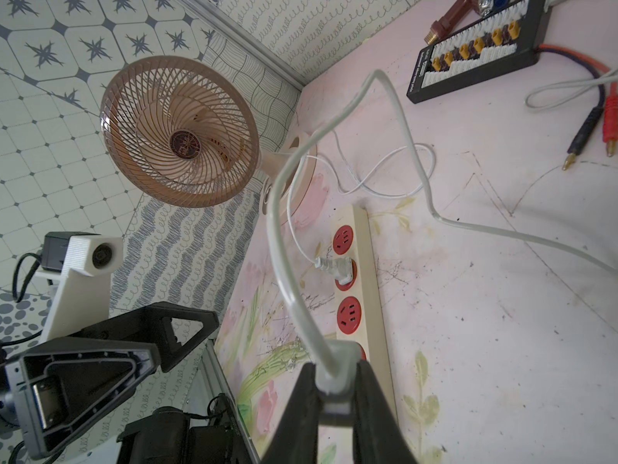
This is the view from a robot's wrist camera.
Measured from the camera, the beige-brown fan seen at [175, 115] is 42 cm away.
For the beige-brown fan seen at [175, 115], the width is 23 cm.
